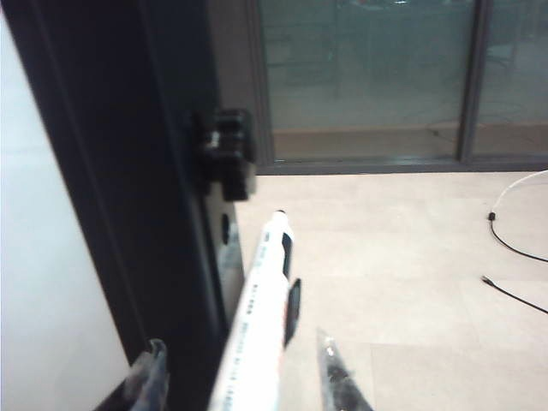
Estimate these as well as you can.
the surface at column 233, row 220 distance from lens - 0.1 metres
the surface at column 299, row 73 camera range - 1.9 metres
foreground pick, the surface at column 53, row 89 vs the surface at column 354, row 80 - the surface at column 53, row 89
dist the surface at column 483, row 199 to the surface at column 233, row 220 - 2.0 metres
